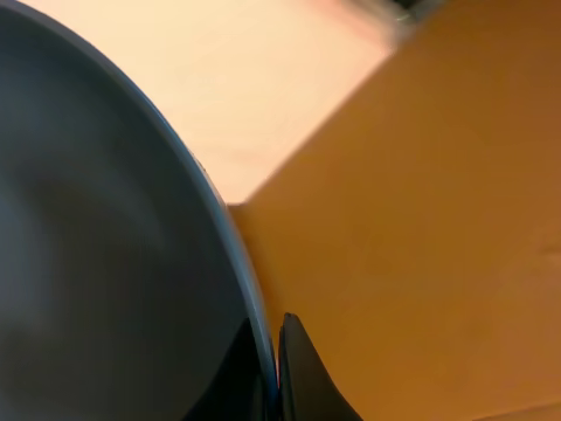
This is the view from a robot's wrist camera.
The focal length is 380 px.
> Who is nearer to the camera, pixel (499, 289) or pixel (11, 261)?
pixel (11, 261)
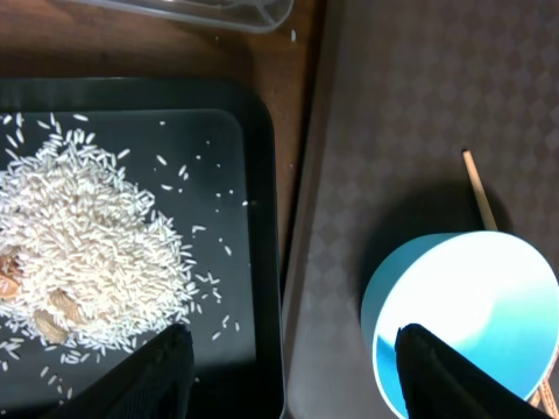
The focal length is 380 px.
> Who is nearer to the camera, the black tray at (227, 151) or the light-blue bowl at (465, 309)?
black tray
